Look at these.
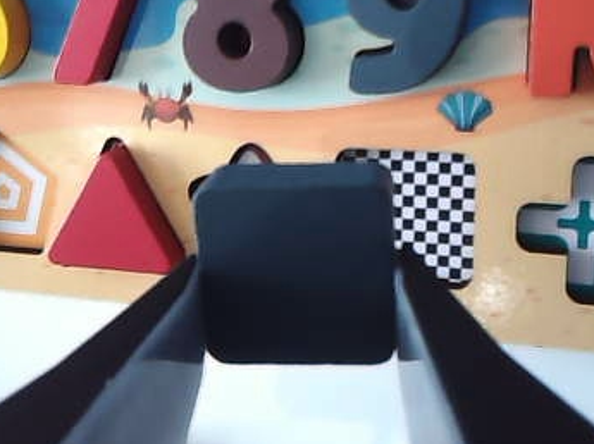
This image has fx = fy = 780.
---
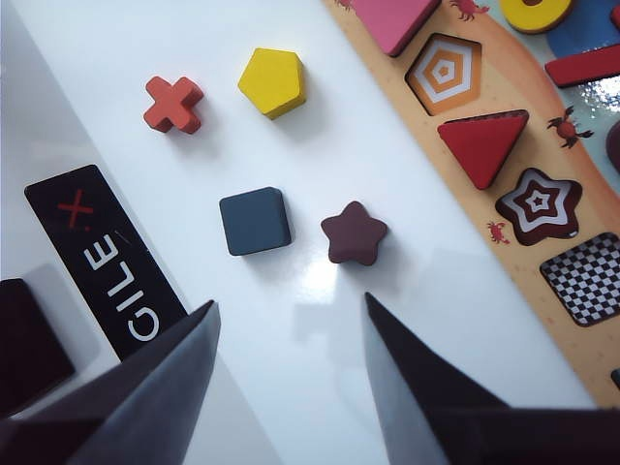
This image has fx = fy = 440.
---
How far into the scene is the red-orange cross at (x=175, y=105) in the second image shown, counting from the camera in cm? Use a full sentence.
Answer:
Relative to the camera, the red-orange cross at (x=175, y=105) in the second image shown sits at a depth of 25.3 cm.
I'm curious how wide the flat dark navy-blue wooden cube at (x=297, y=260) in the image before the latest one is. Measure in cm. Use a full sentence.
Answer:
Edge to edge, the flat dark navy-blue wooden cube at (x=297, y=260) in the image before the latest one spans 2.9 cm.
